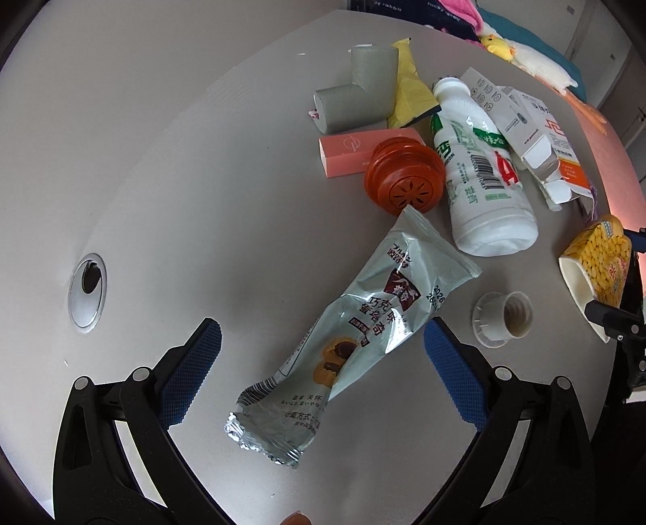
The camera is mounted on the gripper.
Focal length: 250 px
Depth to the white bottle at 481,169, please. 108 millimeters
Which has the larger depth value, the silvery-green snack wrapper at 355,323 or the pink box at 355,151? the pink box
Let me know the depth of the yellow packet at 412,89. 142 millimeters
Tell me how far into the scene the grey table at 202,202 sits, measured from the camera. 148 millimeters
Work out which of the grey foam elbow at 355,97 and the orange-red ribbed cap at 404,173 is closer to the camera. the orange-red ribbed cap
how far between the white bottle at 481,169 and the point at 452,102 60 millimeters
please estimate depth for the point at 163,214 147 millimeters
